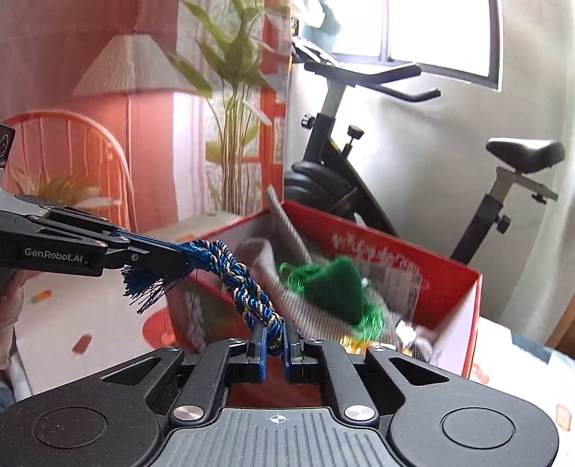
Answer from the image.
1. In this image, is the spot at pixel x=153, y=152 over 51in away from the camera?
no
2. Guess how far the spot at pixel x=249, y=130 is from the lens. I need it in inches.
around 29.8in
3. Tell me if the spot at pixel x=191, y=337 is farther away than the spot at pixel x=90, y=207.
no
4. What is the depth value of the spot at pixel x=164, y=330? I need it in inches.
around 13.8in
